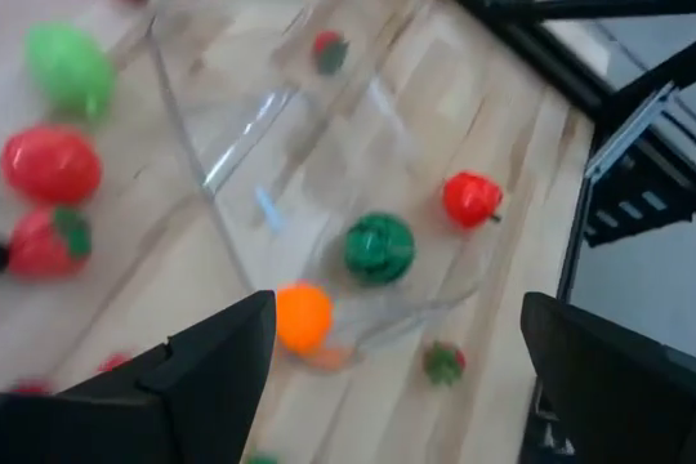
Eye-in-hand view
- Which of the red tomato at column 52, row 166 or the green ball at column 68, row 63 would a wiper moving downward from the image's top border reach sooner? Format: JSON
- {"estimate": "the green ball"}
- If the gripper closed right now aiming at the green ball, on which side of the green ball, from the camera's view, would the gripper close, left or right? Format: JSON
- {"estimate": "right"}
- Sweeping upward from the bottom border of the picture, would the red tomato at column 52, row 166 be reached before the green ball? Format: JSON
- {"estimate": "yes"}
